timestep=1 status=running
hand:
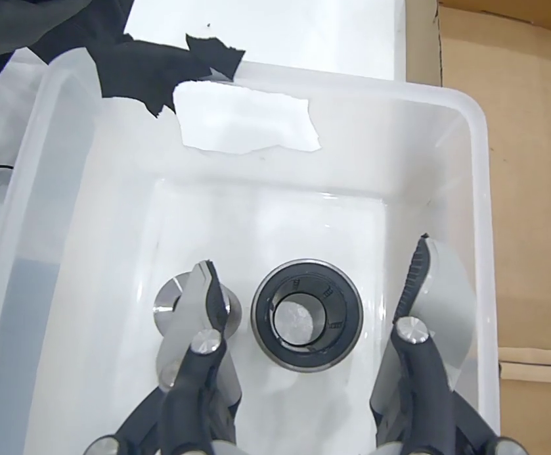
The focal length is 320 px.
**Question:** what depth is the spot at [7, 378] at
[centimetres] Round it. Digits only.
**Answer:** 12

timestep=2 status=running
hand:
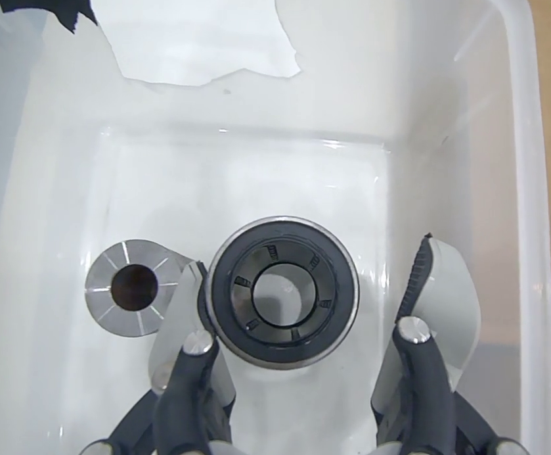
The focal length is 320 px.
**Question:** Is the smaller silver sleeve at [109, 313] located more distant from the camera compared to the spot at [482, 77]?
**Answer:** Yes.

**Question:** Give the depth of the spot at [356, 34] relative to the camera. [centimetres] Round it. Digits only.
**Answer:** 12

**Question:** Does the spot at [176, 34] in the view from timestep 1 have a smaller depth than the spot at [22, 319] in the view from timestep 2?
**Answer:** No.

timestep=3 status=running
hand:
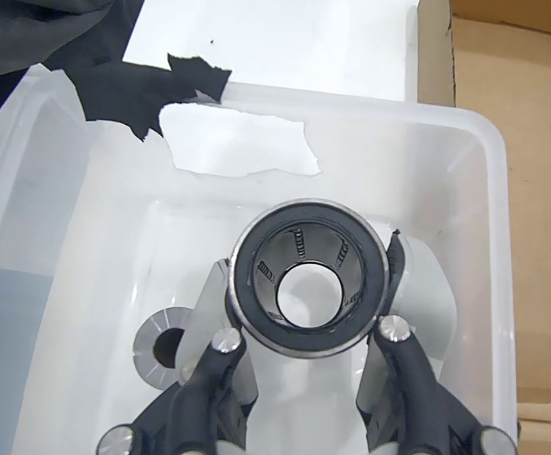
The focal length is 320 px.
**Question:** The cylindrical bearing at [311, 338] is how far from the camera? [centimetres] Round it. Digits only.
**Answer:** 9

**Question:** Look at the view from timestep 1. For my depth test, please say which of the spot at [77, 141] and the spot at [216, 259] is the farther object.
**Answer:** spot at [216, 259]

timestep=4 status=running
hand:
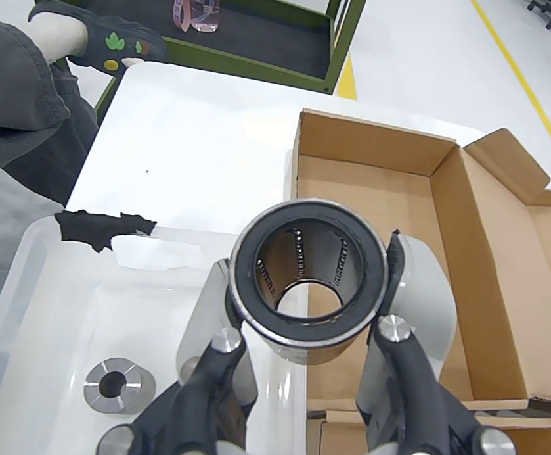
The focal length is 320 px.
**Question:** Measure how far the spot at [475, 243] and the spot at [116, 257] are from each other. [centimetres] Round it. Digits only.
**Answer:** 36

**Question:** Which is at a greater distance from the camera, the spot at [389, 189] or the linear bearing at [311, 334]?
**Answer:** spot at [389, 189]

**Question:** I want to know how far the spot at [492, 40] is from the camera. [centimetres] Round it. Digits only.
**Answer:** 233

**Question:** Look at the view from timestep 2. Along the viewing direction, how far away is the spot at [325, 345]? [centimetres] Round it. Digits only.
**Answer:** 10

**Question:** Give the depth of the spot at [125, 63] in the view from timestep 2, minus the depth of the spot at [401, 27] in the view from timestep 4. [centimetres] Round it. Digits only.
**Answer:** -194

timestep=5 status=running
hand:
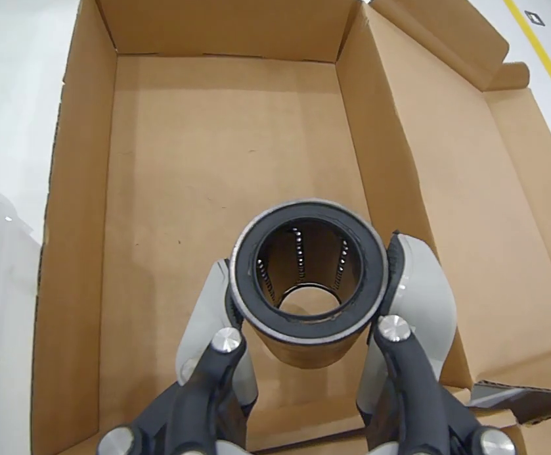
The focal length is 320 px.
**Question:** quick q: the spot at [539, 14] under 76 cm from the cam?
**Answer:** No.

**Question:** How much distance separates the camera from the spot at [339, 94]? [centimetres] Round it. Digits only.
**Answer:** 31

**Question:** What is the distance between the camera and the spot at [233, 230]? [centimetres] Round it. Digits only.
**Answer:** 25

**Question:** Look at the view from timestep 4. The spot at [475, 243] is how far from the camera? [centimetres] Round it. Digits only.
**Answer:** 33

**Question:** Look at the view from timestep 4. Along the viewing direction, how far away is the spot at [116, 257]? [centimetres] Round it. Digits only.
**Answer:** 28

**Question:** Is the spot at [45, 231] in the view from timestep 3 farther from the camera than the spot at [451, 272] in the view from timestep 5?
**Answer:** No.

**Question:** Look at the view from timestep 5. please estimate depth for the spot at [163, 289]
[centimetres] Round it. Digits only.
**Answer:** 23

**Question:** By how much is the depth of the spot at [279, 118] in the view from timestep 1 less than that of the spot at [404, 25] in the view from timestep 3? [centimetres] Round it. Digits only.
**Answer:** 10

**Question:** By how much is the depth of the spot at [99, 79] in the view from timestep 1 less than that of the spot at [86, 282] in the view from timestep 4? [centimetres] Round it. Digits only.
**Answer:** 15

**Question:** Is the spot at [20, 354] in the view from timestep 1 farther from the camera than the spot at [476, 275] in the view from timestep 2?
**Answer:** Yes.

